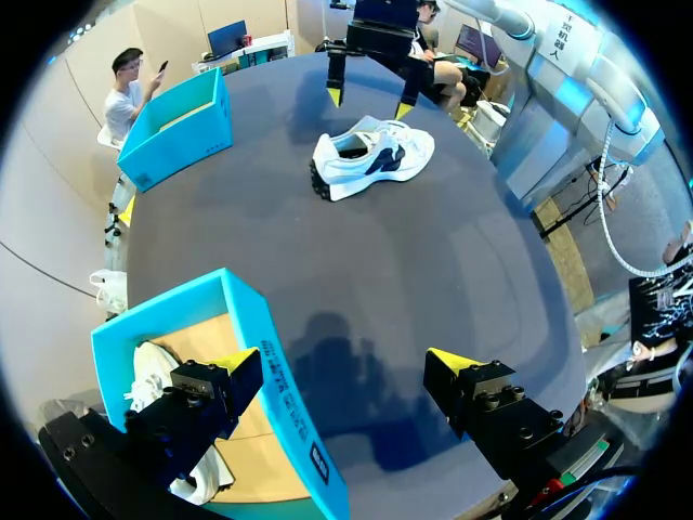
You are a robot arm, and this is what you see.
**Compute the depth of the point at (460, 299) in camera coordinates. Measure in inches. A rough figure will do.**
14 in

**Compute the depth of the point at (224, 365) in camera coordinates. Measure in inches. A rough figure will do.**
3 in

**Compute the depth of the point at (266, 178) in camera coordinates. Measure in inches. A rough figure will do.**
17 in

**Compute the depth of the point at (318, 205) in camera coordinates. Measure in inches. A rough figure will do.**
16 in

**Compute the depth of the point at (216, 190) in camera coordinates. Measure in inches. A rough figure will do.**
17 in

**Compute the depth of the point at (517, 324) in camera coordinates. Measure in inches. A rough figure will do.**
14 in

